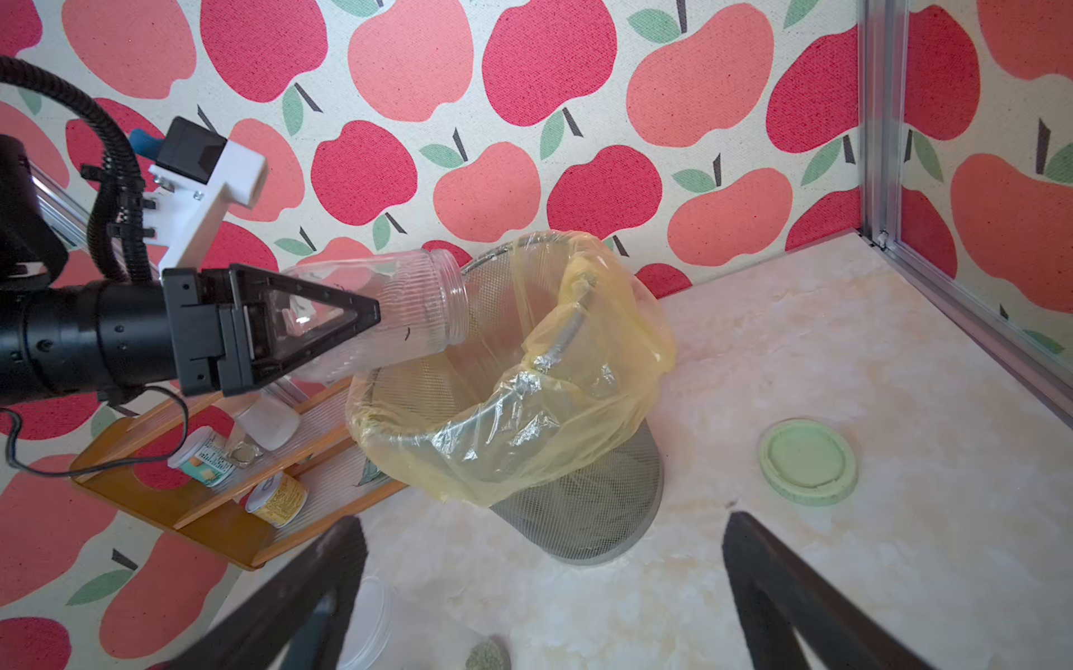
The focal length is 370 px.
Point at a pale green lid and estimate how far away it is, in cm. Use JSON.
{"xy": [808, 463], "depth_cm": 37.0}
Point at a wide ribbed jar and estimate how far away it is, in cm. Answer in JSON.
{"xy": [418, 306], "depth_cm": 26.0}
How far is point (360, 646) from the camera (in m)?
0.26
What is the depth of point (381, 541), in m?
0.58
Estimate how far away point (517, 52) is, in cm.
51.6
